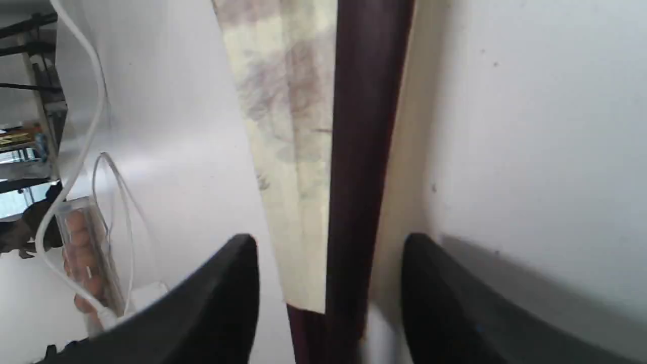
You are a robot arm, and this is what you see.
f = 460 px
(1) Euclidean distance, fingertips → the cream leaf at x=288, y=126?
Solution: Estimated at 4.3 cm.
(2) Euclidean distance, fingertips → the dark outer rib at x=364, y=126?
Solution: Estimated at 3.9 cm.
